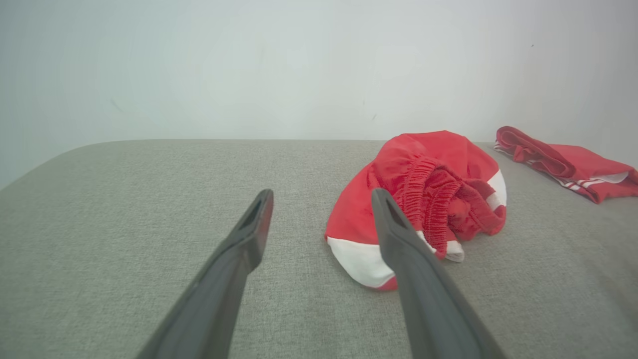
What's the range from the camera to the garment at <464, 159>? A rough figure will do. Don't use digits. Twenty-nine centimetres
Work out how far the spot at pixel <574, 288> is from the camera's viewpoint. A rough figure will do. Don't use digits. Twenty-one centimetres
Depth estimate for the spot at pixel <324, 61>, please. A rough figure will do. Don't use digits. Fifty-three centimetres
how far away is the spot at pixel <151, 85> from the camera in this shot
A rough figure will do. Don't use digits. Fifty centimetres
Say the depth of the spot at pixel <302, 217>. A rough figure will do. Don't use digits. Twenty-five centimetres
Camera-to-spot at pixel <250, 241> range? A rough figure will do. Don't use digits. Eight centimetres
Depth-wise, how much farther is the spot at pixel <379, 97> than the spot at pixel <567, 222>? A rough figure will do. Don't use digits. Thirty-one centimetres
